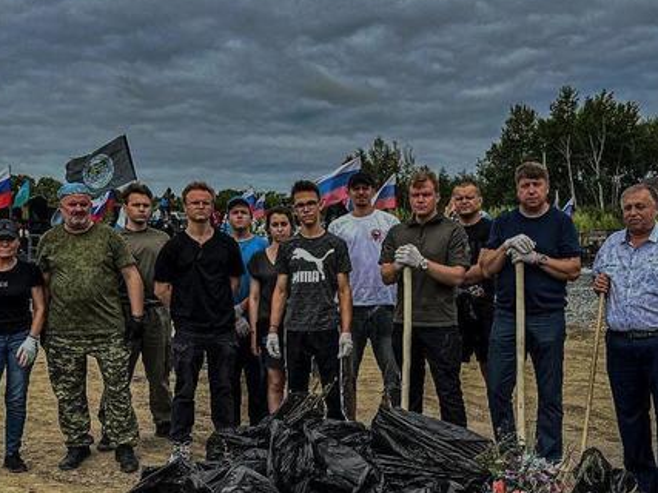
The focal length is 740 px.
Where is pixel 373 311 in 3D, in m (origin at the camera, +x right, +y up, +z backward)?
(0.33, -0.47, -5.31)

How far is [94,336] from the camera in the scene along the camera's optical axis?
16.3 ft

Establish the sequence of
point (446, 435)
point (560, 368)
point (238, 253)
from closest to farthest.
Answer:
1. point (446, 435)
2. point (560, 368)
3. point (238, 253)

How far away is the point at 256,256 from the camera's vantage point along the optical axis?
568cm

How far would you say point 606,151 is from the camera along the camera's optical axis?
42.8 meters

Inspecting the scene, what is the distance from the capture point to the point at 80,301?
492 cm

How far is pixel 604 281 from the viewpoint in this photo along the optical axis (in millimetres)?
4070

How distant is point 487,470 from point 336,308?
1.99 meters

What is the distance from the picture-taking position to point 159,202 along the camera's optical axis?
1224 inches

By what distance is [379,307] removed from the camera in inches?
209

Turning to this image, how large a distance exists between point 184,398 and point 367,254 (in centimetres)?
160

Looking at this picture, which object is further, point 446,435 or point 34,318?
point 34,318

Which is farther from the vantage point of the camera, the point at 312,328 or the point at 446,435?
the point at 312,328

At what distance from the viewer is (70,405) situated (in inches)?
201

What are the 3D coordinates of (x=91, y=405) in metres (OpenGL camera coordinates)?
(-2.26, -1.53, -7.27)

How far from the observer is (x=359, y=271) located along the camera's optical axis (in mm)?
5340

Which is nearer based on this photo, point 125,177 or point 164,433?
point 164,433

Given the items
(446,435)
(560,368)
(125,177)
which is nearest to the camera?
(446,435)

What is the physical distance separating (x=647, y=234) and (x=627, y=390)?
2.81ft

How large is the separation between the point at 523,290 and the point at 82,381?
2.96 metres

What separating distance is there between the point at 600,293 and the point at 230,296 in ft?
7.77

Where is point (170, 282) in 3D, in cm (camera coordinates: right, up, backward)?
(-104, -24, -498)

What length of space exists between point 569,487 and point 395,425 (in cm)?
99
